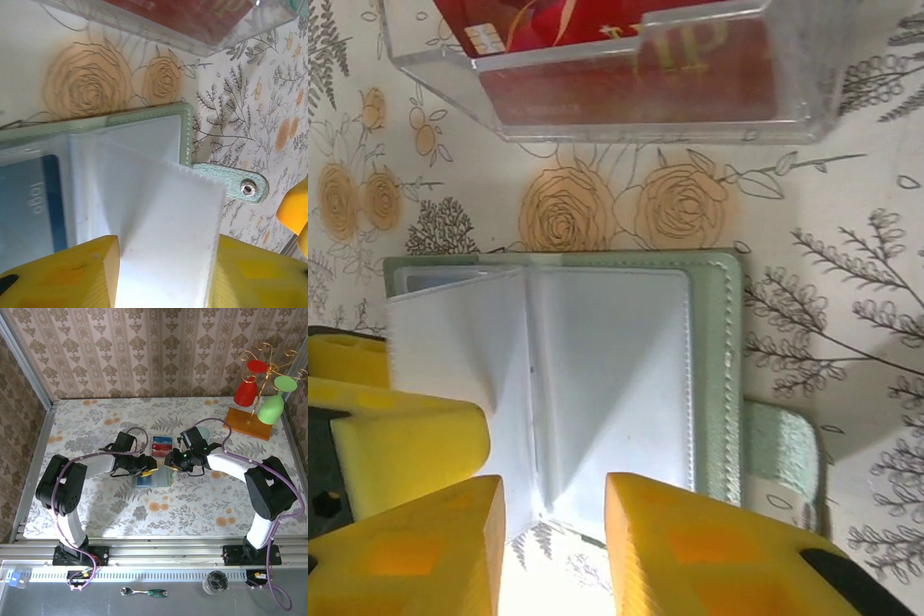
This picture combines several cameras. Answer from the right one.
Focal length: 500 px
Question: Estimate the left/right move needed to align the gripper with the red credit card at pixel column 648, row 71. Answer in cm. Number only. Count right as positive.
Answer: +2.2

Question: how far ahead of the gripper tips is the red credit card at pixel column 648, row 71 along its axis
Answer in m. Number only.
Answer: 0.058

